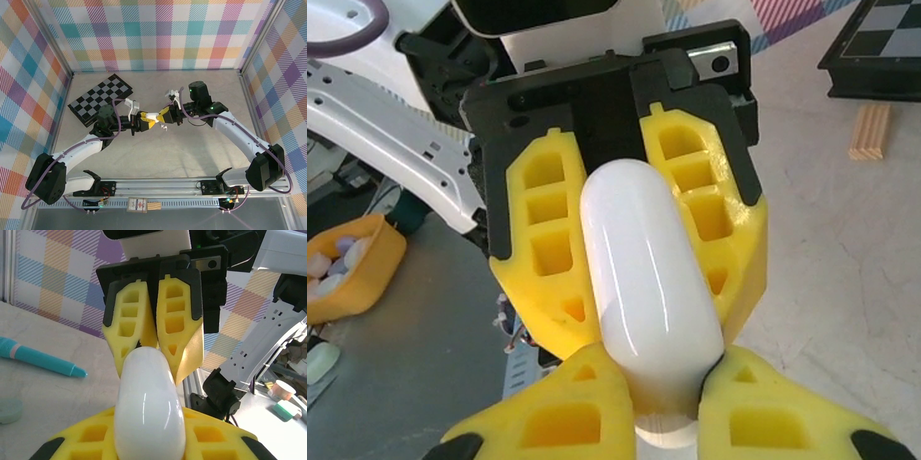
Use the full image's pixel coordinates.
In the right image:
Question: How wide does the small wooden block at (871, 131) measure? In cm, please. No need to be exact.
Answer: 3 centimetres.

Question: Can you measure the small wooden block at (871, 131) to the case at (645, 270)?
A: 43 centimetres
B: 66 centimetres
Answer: A

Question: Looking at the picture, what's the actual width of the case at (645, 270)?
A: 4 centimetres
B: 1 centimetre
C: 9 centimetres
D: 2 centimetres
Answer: D

